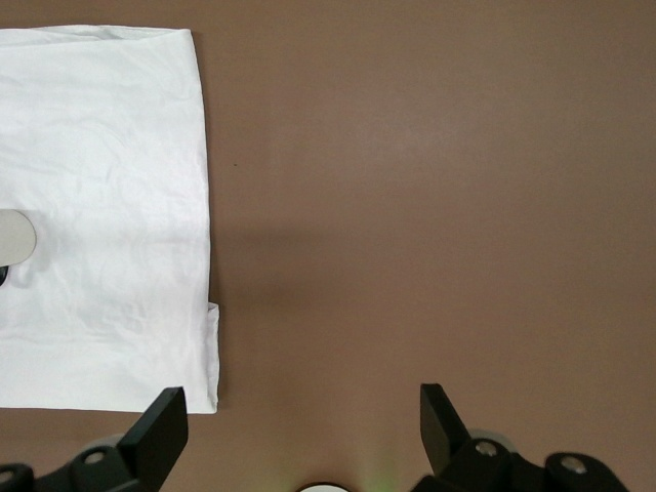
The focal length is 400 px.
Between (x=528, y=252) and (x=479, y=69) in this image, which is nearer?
(x=479, y=69)

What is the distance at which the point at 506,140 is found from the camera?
23.11 inches

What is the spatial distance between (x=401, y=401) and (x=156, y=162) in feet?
1.801

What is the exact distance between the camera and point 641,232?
60.3 cm

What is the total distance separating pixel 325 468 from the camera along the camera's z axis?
2.262 ft

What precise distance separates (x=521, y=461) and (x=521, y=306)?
583mm

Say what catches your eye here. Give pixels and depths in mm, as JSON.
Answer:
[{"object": "cloth", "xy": [113, 205], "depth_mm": 612}, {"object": "mug", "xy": [12, 239], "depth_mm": 567}]

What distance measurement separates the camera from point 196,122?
593 millimetres

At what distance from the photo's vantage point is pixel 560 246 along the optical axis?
0.611m

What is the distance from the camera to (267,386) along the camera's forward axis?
0.667m

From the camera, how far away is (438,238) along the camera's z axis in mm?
615

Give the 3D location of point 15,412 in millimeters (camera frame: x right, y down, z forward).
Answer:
(-544, 285, 680)

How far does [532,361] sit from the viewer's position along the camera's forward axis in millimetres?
643

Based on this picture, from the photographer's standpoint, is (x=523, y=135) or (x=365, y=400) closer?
(x=523, y=135)

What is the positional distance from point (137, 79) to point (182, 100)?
0.236 ft

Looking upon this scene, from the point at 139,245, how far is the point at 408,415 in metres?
0.520

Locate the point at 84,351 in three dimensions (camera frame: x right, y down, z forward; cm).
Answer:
(-40.2, 16.9, 64.2)
